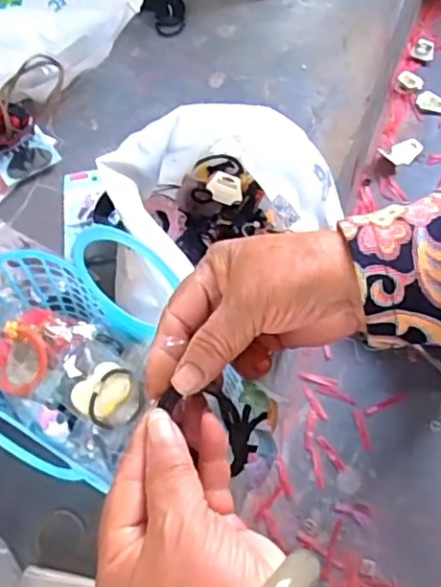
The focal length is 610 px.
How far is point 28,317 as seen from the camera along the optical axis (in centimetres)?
59.8

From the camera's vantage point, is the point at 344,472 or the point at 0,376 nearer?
the point at 0,376

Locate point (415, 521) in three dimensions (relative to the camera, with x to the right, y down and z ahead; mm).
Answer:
(236, 270, 757)

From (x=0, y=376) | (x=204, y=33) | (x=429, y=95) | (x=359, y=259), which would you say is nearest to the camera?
(x=359, y=259)

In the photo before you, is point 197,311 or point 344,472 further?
point 344,472

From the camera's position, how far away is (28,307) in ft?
2.01

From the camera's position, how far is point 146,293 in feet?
2.05

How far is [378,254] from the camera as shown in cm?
30.3

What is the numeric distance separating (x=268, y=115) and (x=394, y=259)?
1.117 feet

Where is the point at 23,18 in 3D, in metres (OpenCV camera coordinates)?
(-0.272, -0.380, 0.827)

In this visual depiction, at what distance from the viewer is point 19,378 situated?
57.1cm

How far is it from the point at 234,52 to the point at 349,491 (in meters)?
0.62

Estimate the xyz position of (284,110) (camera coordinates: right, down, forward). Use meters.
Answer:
(0.088, -0.255, 0.816)

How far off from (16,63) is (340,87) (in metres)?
0.45

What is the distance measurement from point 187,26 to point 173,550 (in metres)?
0.83

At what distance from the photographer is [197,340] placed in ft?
1.02

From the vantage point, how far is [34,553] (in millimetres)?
605

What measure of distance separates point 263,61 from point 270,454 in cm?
66.7

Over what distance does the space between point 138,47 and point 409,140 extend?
471mm

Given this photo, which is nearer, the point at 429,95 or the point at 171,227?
the point at 171,227

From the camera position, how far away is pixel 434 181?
972mm

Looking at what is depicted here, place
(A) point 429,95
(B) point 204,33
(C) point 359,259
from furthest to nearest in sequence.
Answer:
(A) point 429,95 > (B) point 204,33 > (C) point 359,259

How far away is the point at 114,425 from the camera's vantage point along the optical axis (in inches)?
21.03
